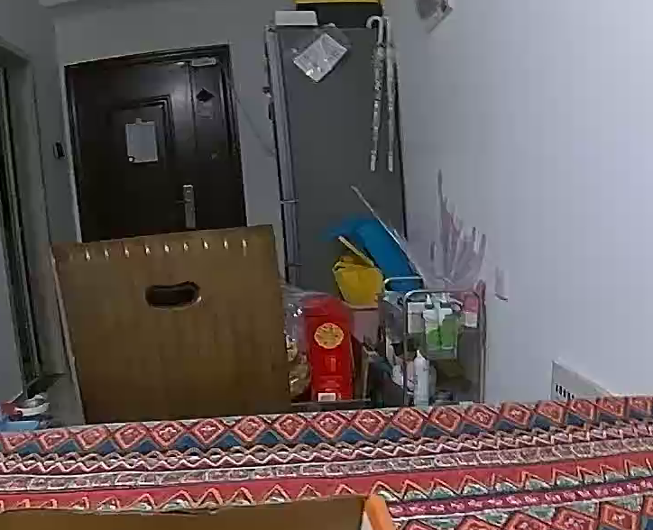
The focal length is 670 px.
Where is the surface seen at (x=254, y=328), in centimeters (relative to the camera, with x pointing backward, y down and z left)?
(-116.2, 11.1, 12.5)

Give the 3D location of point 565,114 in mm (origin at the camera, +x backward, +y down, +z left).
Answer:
(-1383, -350, -525)

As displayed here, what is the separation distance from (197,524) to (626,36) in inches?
45.32

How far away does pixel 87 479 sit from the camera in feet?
1.588

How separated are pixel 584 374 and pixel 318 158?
189.1 centimetres

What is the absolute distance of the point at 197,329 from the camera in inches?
44.42

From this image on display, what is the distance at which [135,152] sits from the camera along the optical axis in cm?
466.5

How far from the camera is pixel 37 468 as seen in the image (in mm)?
498

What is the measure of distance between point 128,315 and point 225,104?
384.1cm

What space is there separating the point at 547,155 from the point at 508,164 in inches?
10.31

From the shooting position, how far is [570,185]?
1.401 metres

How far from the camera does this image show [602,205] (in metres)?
1.266

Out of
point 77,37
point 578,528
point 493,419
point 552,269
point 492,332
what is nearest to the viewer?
point 578,528

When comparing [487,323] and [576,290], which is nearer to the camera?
[576,290]

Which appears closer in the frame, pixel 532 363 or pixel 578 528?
pixel 578 528

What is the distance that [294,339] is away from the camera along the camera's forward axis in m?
1.892

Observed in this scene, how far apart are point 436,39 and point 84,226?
321.9 centimetres

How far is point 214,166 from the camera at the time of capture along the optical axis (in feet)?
15.581

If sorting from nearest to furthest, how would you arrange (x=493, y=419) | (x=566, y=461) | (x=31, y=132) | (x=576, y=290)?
(x=566, y=461) < (x=493, y=419) < (x=576, y=290) < (x=31, y=132)

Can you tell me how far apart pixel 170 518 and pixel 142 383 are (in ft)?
2.788

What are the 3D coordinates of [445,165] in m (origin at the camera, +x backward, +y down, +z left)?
(-2.368, -0.366, -0.426)

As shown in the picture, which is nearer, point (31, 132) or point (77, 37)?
point (31, 132)

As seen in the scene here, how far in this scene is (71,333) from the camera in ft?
3.484
